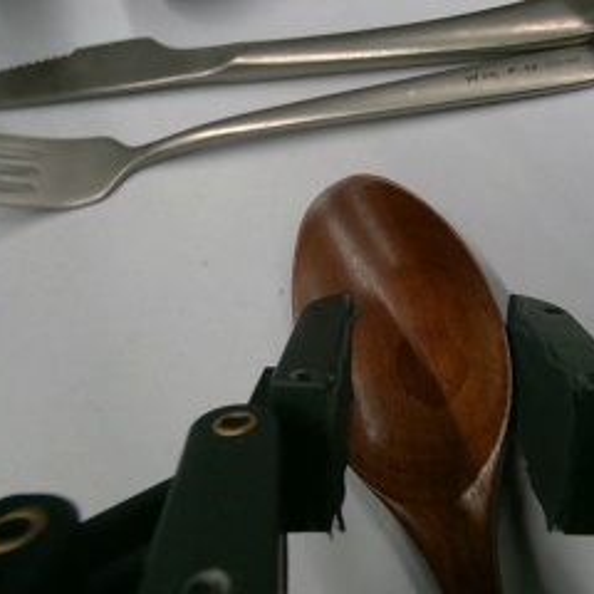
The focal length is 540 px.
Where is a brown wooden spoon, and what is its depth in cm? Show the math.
Location: (409, 285)
Edge pixels: (346, 179), (491, 555)
Span in the image = √((491 - 346)² + (555 - 179)²) = 403 px
Real span ≈ 7.1 cm
Distance = focal length · real span / span in the image = 540 · 7.1 / 403 = 9.5 cm
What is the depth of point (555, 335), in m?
0.081
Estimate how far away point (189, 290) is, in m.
0.131
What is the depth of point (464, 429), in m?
0.082
